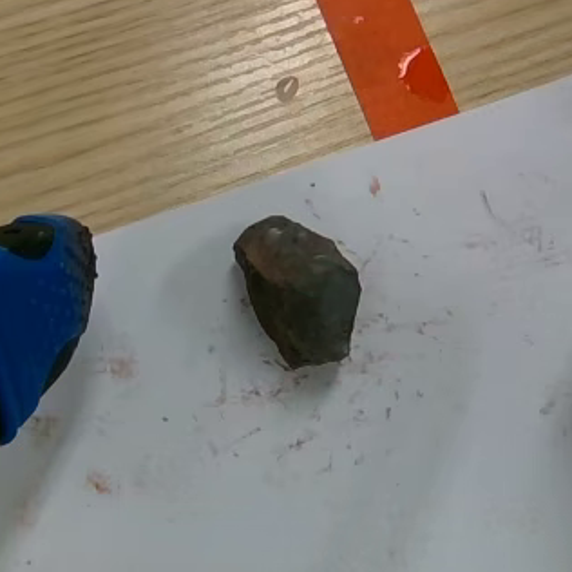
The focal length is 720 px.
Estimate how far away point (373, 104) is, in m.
0.151
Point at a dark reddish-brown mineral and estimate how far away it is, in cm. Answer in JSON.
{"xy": [303, 286], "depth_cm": 11.9}
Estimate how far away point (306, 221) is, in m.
0.143
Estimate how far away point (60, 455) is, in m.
0.129
